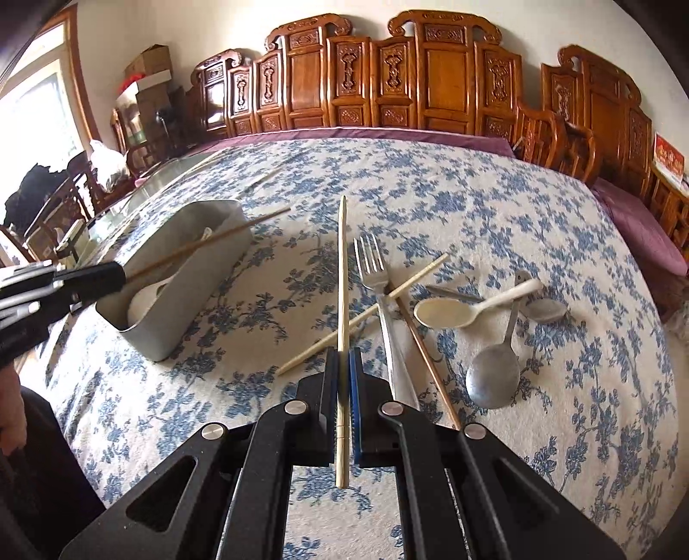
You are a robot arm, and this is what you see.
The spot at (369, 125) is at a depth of 109cm.
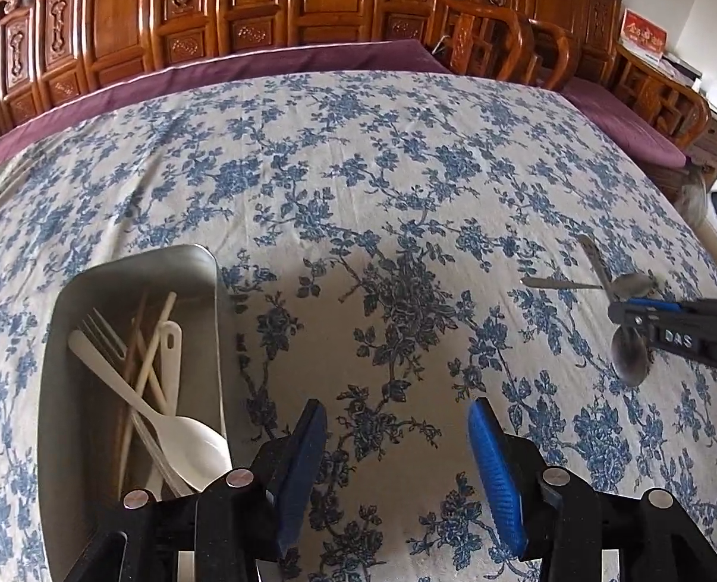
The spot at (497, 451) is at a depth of 9cm.
